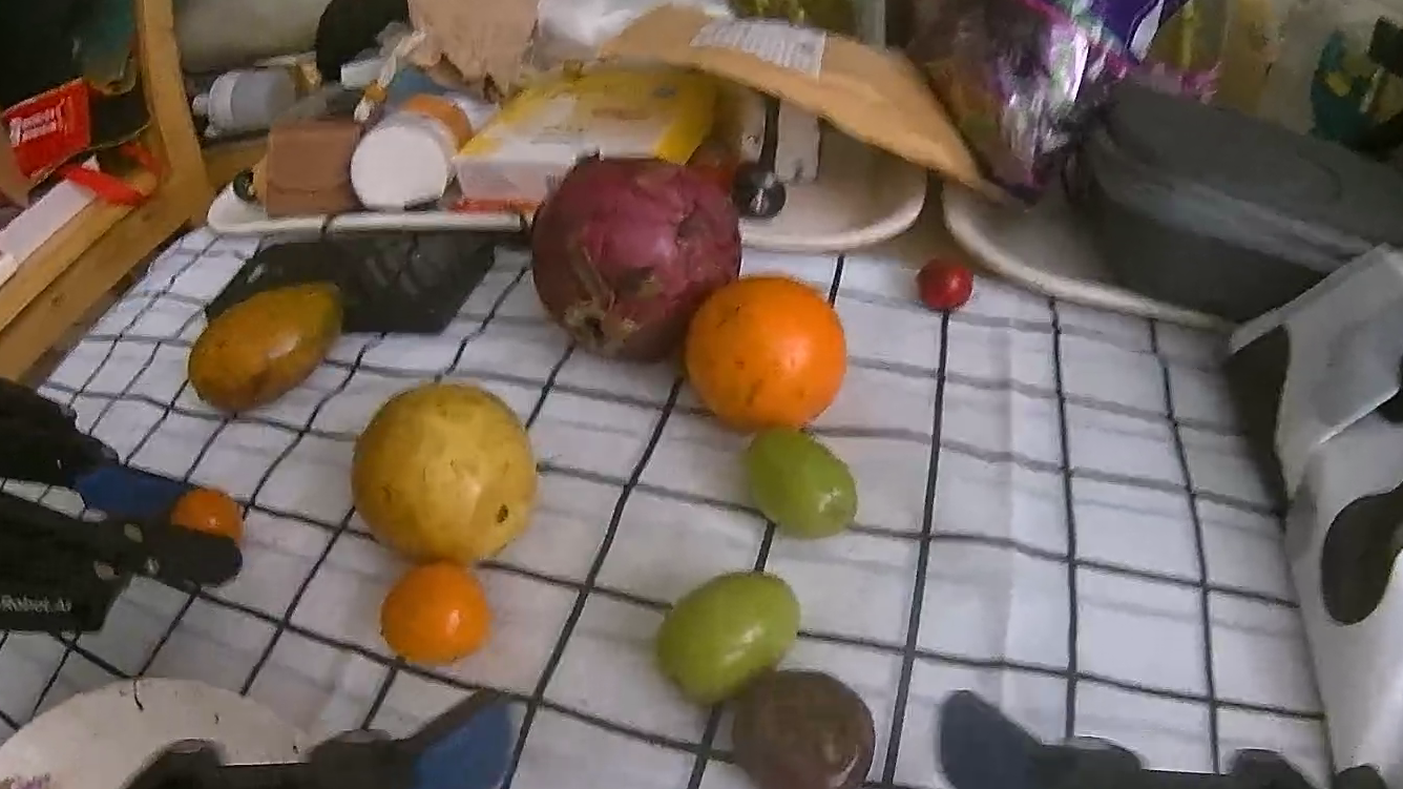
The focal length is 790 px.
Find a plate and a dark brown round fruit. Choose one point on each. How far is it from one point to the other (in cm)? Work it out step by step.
Plate: pixel (87, 763), depth ≈ 16.4 cm
Dark brown round fruit: pixel (804, 734), depth ≈ 17.8 cm
Offset in the image plane ≈ 20.7 cm
Depth offset = 17.8 − 16.4 = 1.4 cm
Straight-line distance = √(offset in the image plane² + depth offset²) = √(20.7² + 1.4²) = 20.7 cm
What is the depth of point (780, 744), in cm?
17.8
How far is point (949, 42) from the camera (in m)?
0.330
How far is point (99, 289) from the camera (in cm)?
59.4
